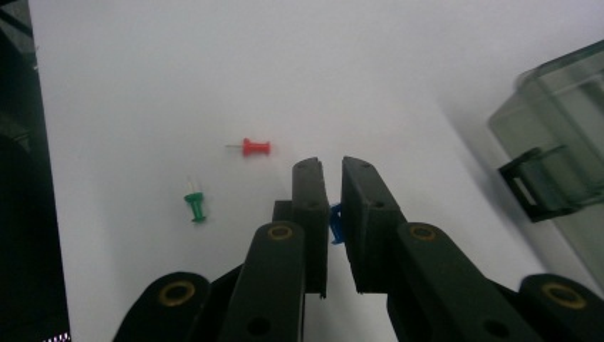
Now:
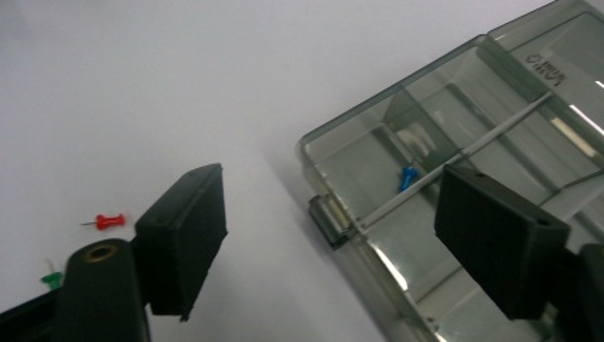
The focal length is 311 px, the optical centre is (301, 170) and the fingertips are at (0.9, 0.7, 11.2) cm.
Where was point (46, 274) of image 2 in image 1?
[189, 193]
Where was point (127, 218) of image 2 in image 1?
[274, 147]
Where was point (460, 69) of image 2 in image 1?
out of view
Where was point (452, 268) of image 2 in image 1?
out of view
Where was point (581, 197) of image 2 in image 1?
out of view
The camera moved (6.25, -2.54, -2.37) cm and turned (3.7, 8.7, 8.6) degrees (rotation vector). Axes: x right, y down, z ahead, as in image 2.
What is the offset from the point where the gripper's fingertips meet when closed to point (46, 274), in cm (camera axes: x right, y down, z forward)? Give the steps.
Match in image 1: (189, 193)
Lens distortion: small
Without the rotation = (189, 193) rotated by (-3.7, -8.7, -8.6) degrees = (138, 237)
Disparity in x = 138 − 46 = 92 px
Pixels from centre = 138 − 301 = -163 px
Depth = (focal length × move right − pixels from centre × move ahead) / disparity = (311 × 6.25 − (-163) × (-2.37)) / 92 = (1943.75 − 386.31) / 92 = 1557.44 / 92 = 16.9 cm
Right of the camera ≈ -14.0 cm
Down from the camera ≈ 5.7 cm
From the fingertips = (right, down, depth) − fingertips = (-14.0, 5.7, 16.9) − (0.9, 0.7, 11.2) = (-14.9, 5.0, 5.7) cm
Would the fingertips close on that exact spot? no
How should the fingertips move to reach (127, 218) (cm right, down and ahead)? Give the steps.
Match in image 1: (274, 147)
Lens distortion: small
Without the rotation = (274, 147) rotated by (-3.7, -8.7, -8.6) degrees = (224, 175)
Disparity in x = 224 − 127 = 97 px
Pixels from centre = 224 − 301 = -77 px
Depth = (focal length × move right − pixels from centre × move ahead) / disparity = (311 × 6.25 − (-77) × (-2.37)) / 97 = (1943.75 − 182.49) / 97 = 1761.26 / 97 = 18.2 cm
Right of the camera = (x − centre x) × depth / focal length = (127 − 301) × 18.2 / 311 = -10.2 cm
Down from the camera = (y − centre y) × depth / focal length = (218 − 170) × 18.2 / 311 = 2.8 cm
From the fingertips = (right, down, depth) − fingertips = (-10.2, 2.8, 18.2) − (0.9, 0.7, 11.2) = (-11.1, 2.1, 7.0) cm
Would the fingertips close on that exact spot? no
